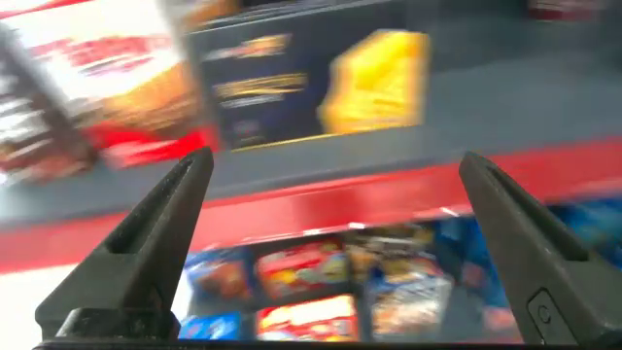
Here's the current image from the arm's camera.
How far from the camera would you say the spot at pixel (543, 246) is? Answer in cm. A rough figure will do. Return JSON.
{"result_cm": 8}
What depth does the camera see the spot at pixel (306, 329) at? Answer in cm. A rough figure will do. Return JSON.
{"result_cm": 47}
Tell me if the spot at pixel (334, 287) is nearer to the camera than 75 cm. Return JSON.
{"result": true}
